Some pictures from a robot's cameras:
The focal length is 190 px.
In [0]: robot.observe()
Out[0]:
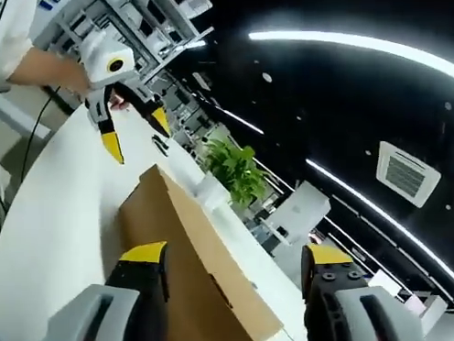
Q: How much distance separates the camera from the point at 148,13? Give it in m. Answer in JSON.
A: {"value_m": 2.18}
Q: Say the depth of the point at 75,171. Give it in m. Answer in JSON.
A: {"value_m": 0.25}
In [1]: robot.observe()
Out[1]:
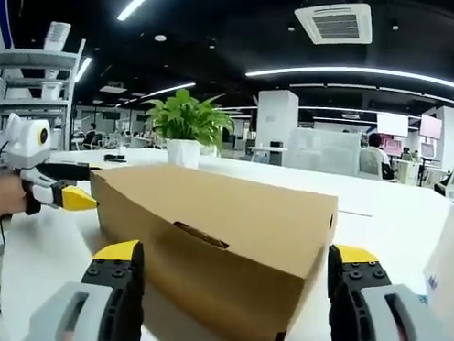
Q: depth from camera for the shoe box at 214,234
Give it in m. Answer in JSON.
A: {"value_m": 0.10}
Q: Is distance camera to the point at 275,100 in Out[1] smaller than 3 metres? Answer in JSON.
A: {"value": false}
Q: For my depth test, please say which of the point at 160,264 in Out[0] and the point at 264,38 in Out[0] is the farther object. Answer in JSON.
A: {"value": "point at 264,38 in Out[0]"}
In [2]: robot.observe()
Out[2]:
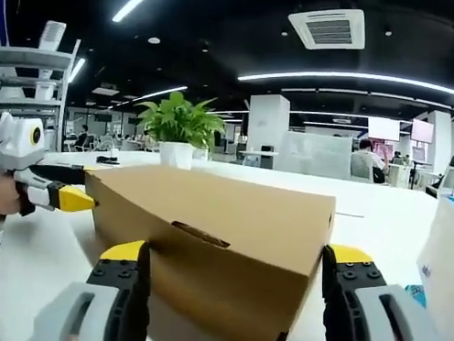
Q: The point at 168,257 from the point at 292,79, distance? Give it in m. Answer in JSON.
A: {"value_m": 4.82}
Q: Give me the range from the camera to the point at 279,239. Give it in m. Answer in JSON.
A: {"value_m": 0.10}
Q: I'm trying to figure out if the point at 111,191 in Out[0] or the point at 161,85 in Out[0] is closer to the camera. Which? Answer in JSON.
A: {"value": "point at 111,191 in Out[0]"}
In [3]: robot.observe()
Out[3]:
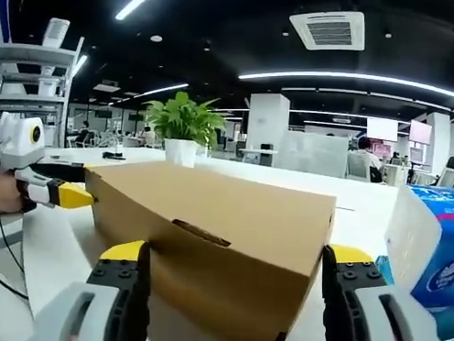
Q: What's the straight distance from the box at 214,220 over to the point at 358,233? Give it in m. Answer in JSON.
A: {"value_m": 0.32}
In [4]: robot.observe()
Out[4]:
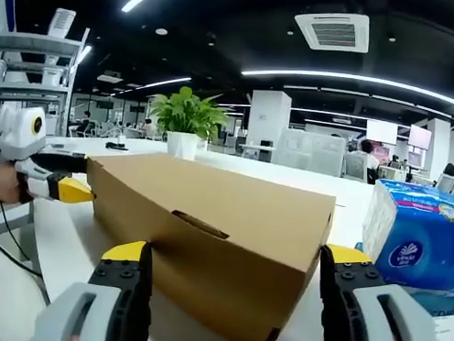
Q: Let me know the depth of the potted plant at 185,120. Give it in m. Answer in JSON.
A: {"value_m": 0.80}
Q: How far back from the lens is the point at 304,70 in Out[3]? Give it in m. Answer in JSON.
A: {"value_m": 3.44}
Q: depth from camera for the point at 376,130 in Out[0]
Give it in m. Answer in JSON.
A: {"value_m": 1.96}
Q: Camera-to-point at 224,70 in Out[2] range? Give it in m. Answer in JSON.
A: {"value_m": 3.90}
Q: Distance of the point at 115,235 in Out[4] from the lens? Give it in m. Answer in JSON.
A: {"value_m": 0.18}
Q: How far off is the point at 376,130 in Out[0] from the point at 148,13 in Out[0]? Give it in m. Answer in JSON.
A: {"value_m": 3.92}
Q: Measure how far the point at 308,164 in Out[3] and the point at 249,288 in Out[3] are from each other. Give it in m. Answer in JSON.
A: {"value_m": 1.15}
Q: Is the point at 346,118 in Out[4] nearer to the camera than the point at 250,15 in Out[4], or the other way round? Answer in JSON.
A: {"value": "point at 250,15 in Out[4]"}
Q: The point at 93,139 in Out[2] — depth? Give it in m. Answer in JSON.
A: {"value_m": 4.52}
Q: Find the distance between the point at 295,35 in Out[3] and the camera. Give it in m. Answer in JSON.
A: {"value_m": 2.27}
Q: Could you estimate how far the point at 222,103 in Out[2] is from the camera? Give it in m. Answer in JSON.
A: {"value_m": 5.37}
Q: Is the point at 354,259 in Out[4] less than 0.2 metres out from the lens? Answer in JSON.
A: {"value": true}
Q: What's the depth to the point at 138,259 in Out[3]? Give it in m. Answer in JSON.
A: {"value_m": 0.08}
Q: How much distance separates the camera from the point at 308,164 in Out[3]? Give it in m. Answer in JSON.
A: {"value_m": 1.11}
